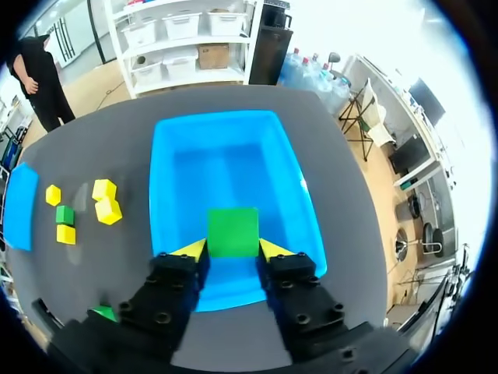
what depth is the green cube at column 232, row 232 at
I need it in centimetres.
11.2
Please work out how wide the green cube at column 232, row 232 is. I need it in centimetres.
3.6
